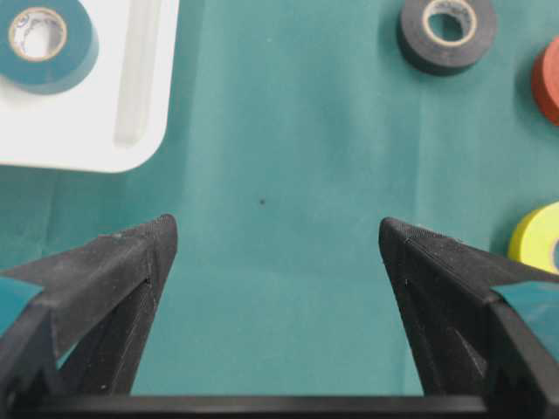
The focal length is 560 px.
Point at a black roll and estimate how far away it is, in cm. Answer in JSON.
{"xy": [435, 56], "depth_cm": 37.6}
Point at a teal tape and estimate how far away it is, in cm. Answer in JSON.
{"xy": [55, 74], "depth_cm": 36.1}
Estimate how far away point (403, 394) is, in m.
0.360
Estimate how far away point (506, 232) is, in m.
0.379
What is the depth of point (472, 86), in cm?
39.3
